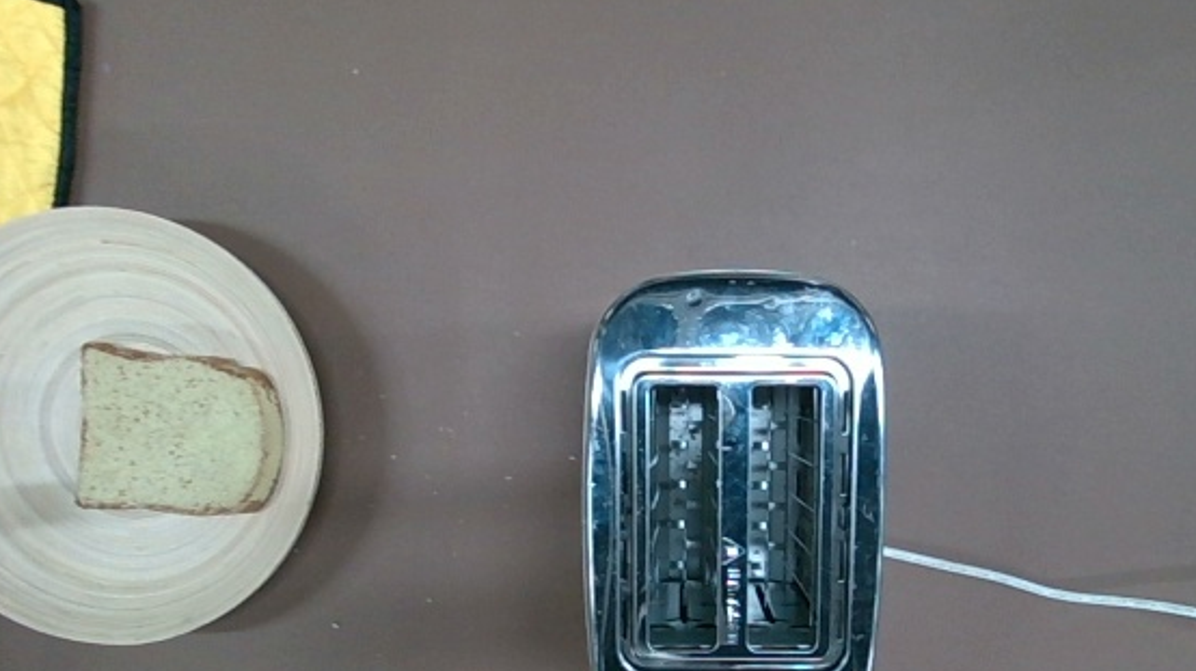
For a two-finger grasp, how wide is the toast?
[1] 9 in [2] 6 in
[2]
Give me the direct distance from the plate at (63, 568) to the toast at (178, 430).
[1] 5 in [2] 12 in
[1]
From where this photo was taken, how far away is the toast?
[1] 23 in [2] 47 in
[1]
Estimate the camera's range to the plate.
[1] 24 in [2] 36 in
[1]
